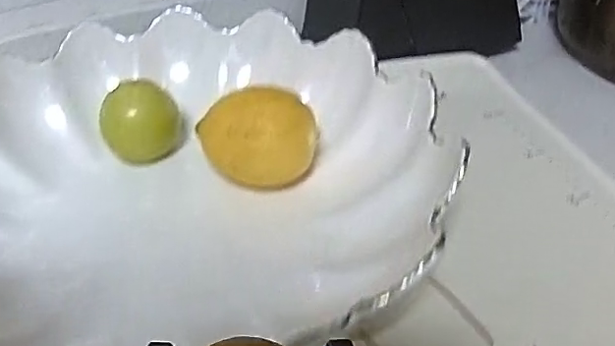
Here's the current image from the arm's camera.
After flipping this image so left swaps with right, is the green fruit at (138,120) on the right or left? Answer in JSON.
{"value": "right"}

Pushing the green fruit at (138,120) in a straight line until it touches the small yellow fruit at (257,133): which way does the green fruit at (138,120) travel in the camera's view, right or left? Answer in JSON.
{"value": "right"}

